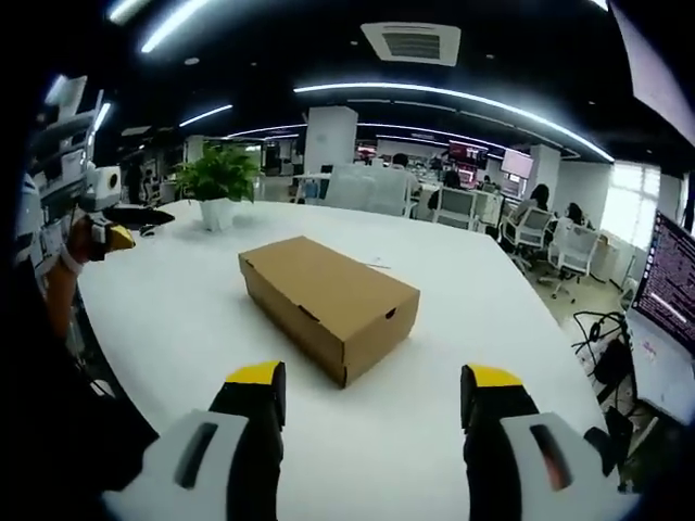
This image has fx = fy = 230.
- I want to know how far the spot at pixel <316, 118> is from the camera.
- 4424 millimeters or so.
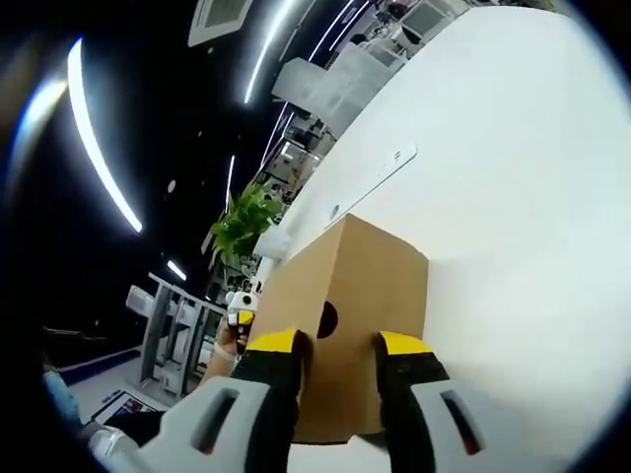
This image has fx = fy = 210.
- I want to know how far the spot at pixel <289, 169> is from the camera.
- 5712 millimeters or so.
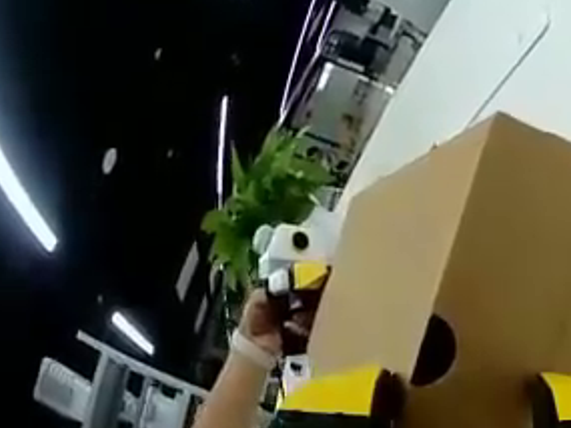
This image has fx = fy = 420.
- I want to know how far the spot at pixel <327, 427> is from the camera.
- 88 millimeters or so.
